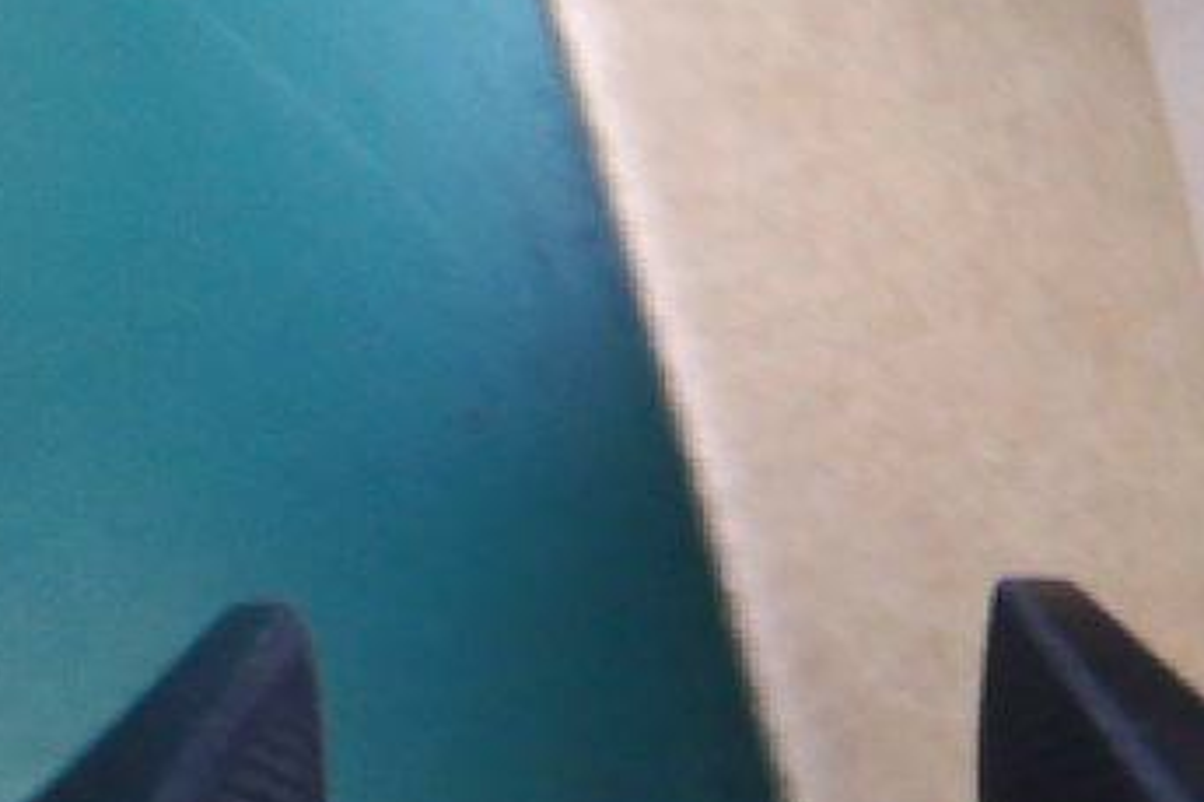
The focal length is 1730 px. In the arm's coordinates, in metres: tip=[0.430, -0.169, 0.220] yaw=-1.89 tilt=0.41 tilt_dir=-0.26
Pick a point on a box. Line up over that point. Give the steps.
Box: pixel (1163, 19)
Where the gripper would land: (668, 522)
Error right in the image ≈ 0.073 m
Error up in the image ≈ 0.070 m
Image right, in the arm's axes = (cos(yaw), sin(yaw)) = (cos(-1.89), sin(-1.89)) = (-0.314, -0.949)
Image up, in the arm's axes = (-sin(yaw), cos(yaw)) = (0.949, -0.314)
Move = error right · image right + error up · image up = 0.073 · (-0.314, -0.949) + 0.070 · (0.949, -0.314) = (0.044, -0.091) m
Target = tip + move = (0.430, -0.169) + (0.044, -0.091) = (0.474, -0.260) m
Length of the move = √(0.044² + (-0.091)²) = 0.101 m
Lined up to begin with (within 0.02 m)? 0.101 ≥ 0.02, so no
